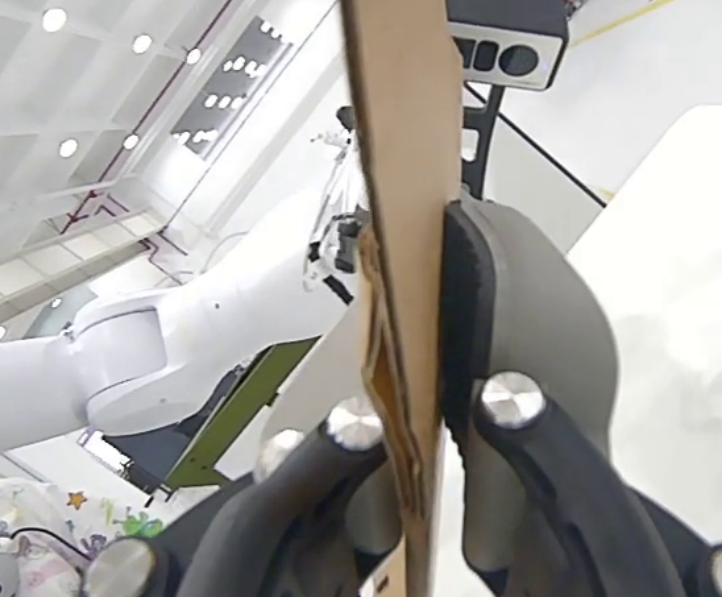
The 3D distance between the surface at (207, 537) and the surface at (36, 255) comes to 685 cm.
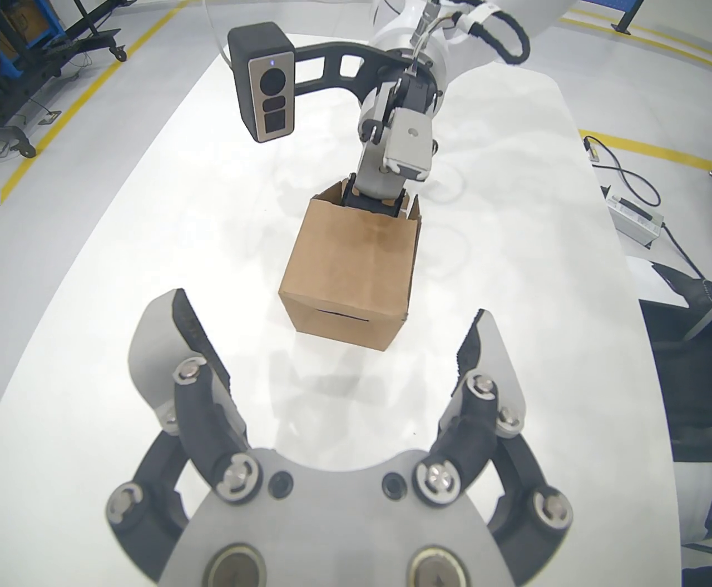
The 3D distance between the surface at (332, 428) and the surface at (275, 432) comes to 4 cm.
